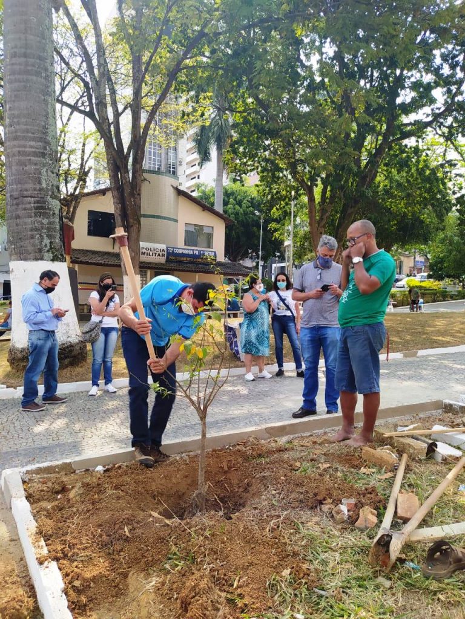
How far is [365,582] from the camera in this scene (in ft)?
6.98

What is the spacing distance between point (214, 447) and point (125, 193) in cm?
834

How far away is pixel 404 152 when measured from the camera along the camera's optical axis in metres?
15.4

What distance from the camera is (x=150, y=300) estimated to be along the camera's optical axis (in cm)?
384

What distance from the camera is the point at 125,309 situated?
147 inches

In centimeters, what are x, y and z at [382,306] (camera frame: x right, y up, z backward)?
(130, 3, -396)

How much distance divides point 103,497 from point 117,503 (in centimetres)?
17

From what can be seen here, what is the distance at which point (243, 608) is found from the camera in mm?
1969

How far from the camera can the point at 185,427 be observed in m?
5.31

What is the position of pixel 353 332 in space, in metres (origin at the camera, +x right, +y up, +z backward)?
(1.06, -0.20, -4.04)

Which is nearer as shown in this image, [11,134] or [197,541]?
[197,541]

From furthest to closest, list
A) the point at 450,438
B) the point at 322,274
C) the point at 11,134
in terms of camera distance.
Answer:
the point at 11,134
the point at 322,274
the point at 450,438

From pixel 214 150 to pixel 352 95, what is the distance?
2968cm

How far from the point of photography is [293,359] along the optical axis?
9891 mm

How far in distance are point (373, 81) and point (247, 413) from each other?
11131 millimetres

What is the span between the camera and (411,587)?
2104 mm

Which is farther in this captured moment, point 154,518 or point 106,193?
point 106,193

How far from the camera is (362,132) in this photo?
13.2 meters

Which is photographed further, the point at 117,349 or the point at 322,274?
the point at 117,349

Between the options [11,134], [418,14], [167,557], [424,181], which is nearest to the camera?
[167,557]

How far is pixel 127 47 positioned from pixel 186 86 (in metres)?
1.77

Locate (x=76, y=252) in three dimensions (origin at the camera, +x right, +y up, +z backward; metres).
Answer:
(-8.10, 2.94, -23.83)

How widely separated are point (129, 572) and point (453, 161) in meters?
17.6
